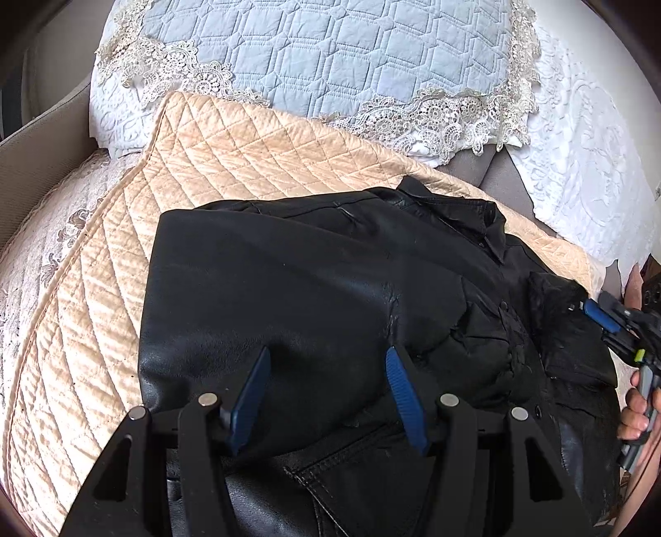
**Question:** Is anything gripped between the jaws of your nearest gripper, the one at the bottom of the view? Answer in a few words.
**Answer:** No, its jaws are open.

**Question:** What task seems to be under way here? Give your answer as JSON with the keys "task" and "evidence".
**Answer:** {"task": "probably folding or arranging a black jacket", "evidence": "the jacket is laid out on a quilted cover, with open gripper jaws over it and a second hand-held gripper at its right side"}

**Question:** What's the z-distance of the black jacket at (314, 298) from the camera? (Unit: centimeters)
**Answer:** Around 16.0 centimetres

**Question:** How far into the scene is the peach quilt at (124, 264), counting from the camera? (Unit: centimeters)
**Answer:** Around 14.9 centimetres

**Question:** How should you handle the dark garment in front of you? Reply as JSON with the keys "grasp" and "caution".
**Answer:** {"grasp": "pinch a loose edge or fold of the fabric", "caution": "move it gently so the material isn't scratched or torn, and avoid catching the cover underneath"}

